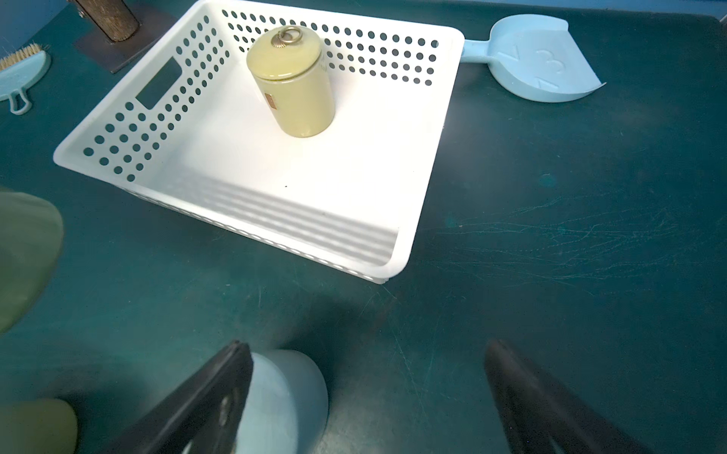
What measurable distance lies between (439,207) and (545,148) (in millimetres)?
154

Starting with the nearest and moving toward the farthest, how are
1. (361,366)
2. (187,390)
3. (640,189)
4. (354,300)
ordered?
(187,390) → (361,366) → (354,300) → (640,189)

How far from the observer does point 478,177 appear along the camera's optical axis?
296mm

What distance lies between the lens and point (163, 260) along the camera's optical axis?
27.9 centimetres

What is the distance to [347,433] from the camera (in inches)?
8.23

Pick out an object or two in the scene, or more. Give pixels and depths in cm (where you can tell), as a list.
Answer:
- brass ring knob [281,42]
- dark green table [551,235]: 26.4 cm
- shallow white perforated plastic basket [275,224]: 28.7 cm

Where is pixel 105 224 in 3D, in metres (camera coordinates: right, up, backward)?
(-0.305, -0.008, -0.300)

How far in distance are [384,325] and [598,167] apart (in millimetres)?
297

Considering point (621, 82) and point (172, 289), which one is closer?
point (172, 289)

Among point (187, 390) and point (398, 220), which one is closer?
point (187, 390)

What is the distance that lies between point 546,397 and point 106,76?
633 mm

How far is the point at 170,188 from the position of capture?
0.311 metres

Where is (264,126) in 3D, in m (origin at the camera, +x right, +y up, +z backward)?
(-0.134, 0.116, -0.346)

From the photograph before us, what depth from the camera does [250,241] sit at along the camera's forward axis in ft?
0.926

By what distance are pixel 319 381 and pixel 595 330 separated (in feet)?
0.811

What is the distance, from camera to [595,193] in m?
0.281

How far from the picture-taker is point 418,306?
245 mm

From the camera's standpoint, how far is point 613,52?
0.361 meters
